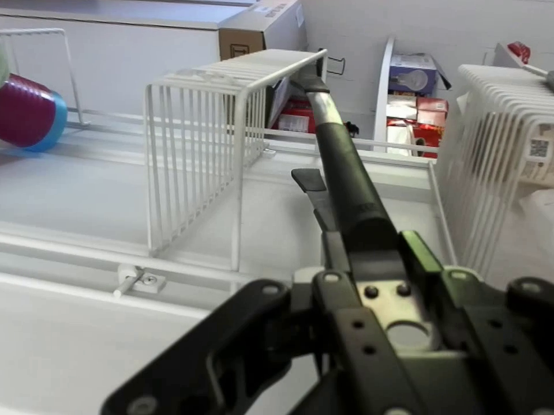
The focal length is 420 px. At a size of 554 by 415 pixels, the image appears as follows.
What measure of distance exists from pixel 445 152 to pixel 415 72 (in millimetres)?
827

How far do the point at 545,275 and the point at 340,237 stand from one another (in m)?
0.158

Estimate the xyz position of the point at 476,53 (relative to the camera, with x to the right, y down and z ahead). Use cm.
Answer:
(68.5, -52.9, 142.8)

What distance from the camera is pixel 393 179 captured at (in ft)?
1.427

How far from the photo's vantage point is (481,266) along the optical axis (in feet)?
0.833

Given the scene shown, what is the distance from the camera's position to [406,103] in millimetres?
1082

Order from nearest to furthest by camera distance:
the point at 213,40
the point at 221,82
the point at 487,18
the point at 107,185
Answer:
the point at 221,82 < the point at 107,185 < the point at 213,40 < the point at 487,18

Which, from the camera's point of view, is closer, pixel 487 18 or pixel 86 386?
pixel 86 386

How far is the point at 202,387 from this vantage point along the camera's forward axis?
8.6 cm

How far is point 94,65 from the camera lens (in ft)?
3.542

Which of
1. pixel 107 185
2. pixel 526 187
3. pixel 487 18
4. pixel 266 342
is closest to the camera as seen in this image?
pixel 266 342

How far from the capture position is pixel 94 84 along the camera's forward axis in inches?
43.59

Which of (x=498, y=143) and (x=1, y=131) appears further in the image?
(x=1, y=131)

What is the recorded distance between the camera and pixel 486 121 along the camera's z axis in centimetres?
26.8

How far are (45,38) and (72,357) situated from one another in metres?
1.101

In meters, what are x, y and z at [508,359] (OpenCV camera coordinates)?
(0.046, 0.030, 0.083)

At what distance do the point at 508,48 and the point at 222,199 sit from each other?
51.65 inches

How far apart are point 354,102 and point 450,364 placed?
1.568 m

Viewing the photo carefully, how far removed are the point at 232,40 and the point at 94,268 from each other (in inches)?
32.62

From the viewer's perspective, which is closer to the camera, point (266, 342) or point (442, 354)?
point (442, 354)

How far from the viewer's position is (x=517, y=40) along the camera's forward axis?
4.532ft

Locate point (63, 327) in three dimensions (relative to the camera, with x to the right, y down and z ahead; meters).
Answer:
(-0.110, 0.062, 0.223)

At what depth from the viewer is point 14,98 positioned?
1.413ft
